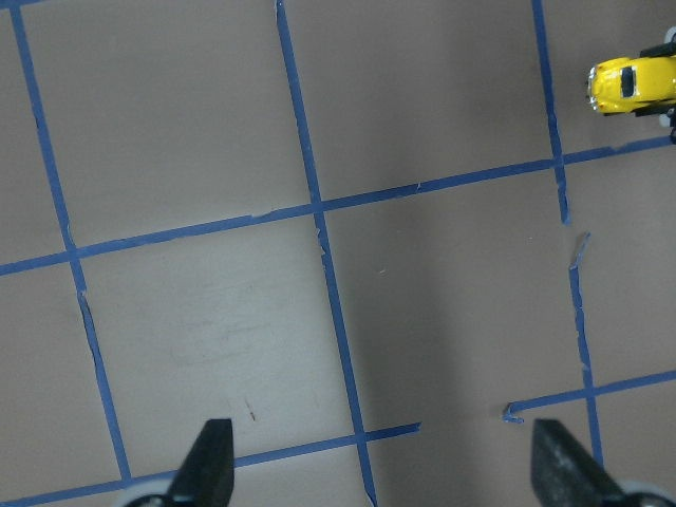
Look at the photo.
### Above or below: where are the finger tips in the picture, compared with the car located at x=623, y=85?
below

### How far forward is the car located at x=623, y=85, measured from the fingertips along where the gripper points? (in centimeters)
approx. 26.9 centimeters

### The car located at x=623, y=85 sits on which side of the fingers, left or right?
right

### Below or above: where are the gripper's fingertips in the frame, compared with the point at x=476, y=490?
above

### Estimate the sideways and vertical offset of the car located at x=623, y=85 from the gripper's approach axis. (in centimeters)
22.1 centimeters right, 17.0 centimeters up

